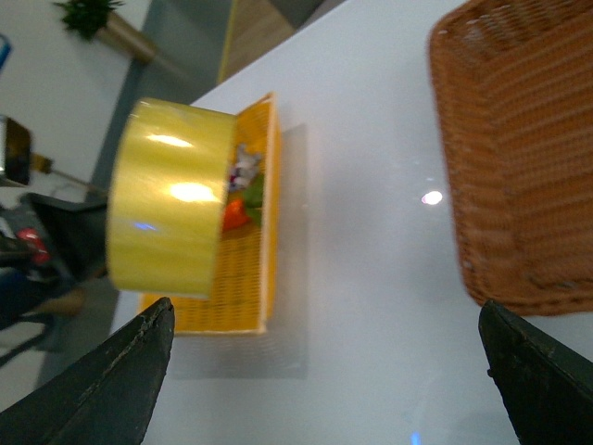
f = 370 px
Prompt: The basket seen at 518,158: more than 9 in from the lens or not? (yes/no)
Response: Yes.

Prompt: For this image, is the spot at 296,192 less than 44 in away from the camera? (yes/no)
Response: Yes.

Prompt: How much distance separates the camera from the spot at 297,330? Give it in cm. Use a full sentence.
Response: From where the picture was taken, the spot at 297,330 is about 47.3 cm away.

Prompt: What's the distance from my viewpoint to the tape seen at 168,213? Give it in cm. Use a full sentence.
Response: The estimated depth of the tape seen at 168,213 from the camera is 16.0 cm.

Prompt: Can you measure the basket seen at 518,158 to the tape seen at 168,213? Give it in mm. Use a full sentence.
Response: Measured point to point, the basket seen at 518,158 and the tape seen at 168,213 are 348 mm apart.

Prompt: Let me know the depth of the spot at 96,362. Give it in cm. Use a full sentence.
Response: Along the camera's viewing axis, the spot at 96,362 is 7.2 cm out.

